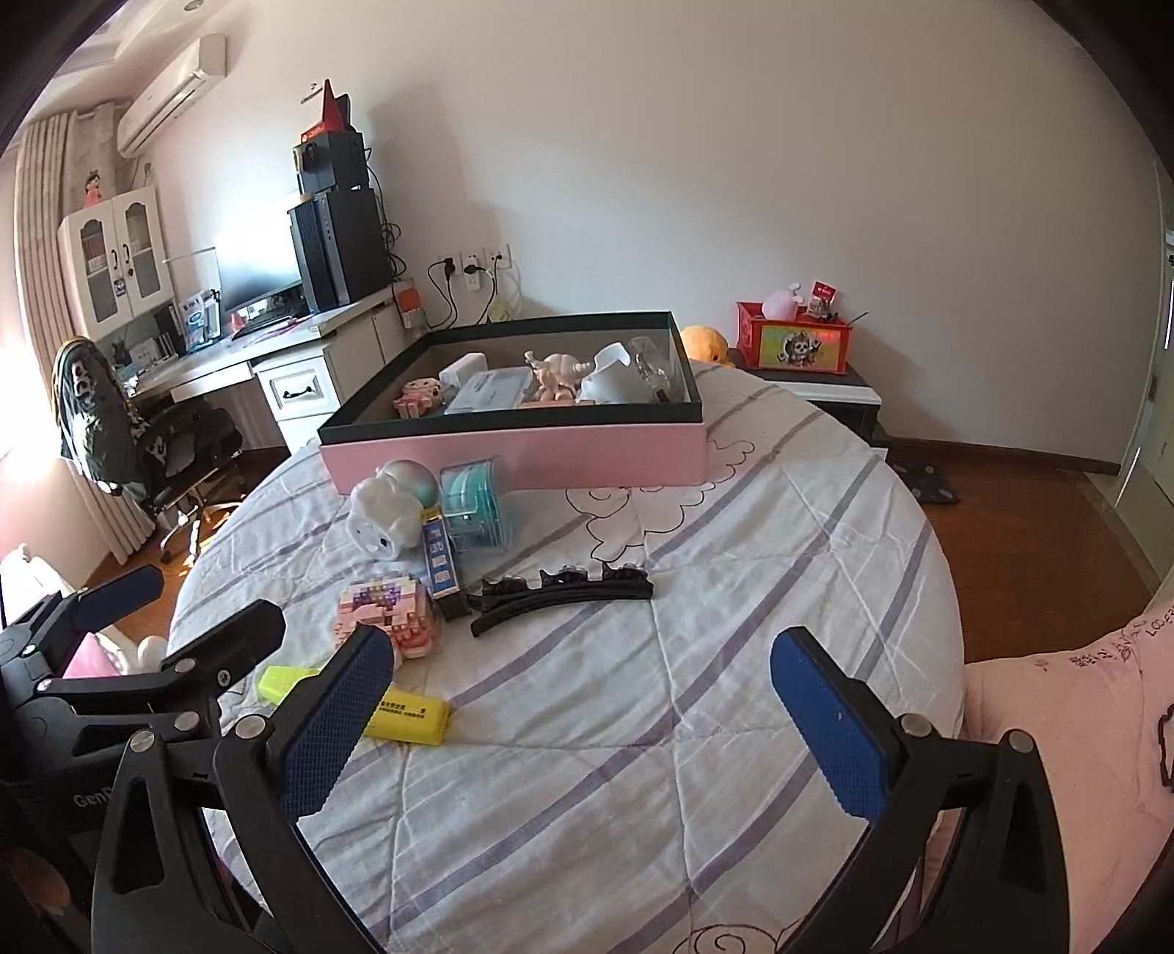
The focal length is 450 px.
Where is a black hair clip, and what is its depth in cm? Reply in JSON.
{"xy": [507, 597], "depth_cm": 21.9}
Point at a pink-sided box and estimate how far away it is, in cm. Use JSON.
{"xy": [564, 445], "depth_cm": 28.4}
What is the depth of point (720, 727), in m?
0.158
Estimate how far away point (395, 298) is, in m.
1.290
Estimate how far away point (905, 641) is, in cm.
17.0
